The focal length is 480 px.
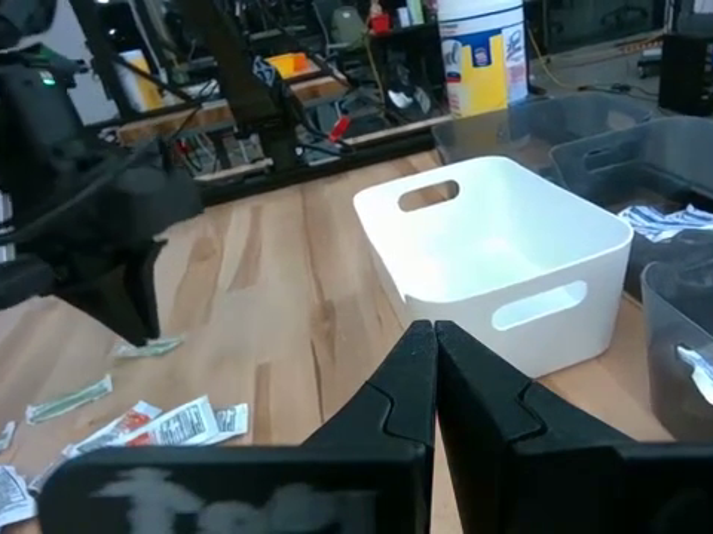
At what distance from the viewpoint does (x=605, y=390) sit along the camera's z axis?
266mm

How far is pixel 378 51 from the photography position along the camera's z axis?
4.22 m

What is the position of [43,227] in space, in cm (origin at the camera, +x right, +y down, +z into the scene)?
(-18.2, -2.3, 29.6)

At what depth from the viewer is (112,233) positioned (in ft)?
1.05

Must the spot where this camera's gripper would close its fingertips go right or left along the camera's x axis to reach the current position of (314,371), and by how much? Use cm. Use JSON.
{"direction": "left", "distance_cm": 4.9}

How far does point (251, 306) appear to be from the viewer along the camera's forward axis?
1.452 feet

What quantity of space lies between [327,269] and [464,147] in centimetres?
22.7

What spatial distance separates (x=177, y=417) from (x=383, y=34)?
4.41m

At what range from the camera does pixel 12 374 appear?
434mm

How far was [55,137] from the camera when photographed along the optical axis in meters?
0.31

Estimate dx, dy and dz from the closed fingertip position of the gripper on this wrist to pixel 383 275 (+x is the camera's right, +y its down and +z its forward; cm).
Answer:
(0.2, -1.2, 26.0)

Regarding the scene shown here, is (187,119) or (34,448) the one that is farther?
(187,119)

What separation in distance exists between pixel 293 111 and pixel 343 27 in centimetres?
412.4

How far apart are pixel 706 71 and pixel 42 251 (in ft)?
12.39

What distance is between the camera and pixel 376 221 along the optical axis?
0.41m

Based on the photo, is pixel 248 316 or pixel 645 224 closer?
pixel 645 224

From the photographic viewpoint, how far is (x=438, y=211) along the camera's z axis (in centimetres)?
42.4

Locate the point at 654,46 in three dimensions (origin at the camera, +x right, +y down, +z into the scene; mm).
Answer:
(2952, -2189, 4487)

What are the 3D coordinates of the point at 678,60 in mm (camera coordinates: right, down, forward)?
(2160, -1394, 3027)

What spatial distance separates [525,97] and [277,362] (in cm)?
47.9

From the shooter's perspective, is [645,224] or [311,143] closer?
[645,224]

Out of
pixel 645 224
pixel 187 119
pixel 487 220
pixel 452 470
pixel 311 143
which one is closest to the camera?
pixel 452 470

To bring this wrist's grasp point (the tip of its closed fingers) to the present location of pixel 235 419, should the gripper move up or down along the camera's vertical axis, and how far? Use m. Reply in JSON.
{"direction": "down", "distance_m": 0.080}

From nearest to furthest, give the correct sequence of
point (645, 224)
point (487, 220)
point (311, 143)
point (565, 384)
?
point (565, 384), point (645, 224), point (487, 220), point (311, 143)

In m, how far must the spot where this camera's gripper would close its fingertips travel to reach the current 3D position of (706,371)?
0.15

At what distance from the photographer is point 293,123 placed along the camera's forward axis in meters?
0.71

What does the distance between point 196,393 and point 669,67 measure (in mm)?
3843
